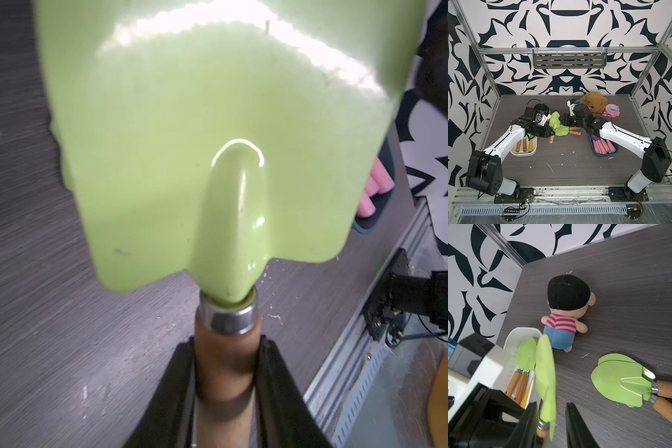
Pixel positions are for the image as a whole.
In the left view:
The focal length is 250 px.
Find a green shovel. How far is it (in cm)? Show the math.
Location: (217, 135)
Edge pixels: (60, 152), (378, 152)
Apparent span = 378 − 60 = 318 px
True span ≈ 7.1 cm
Distance from the camera = focal length × true span ÷ apparent span = 250 × 7.1 ÷ 318 = 5.6 cm
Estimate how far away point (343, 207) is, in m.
0.066
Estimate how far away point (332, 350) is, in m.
0.372
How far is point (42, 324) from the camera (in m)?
0.172
